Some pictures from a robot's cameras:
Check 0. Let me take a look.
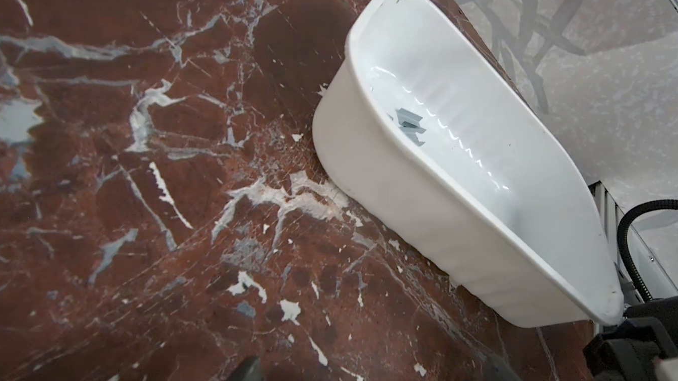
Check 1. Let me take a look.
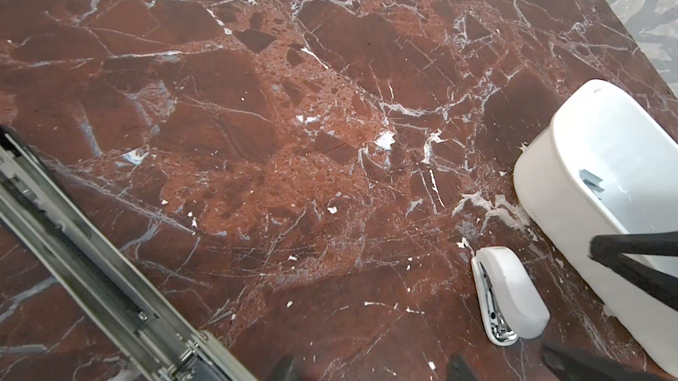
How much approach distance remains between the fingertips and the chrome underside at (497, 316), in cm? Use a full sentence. The along-axis distance from the fingertips to the chrome underside at (497, 316) works out to 11.3 cm.
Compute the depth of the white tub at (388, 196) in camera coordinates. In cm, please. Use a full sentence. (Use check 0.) The white tub at (388, 196) is at a depth of 18.7 cm.
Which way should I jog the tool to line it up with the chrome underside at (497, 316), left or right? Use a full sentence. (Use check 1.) The side of the gripper that the chrome underside at (497, 316) is on is the right.
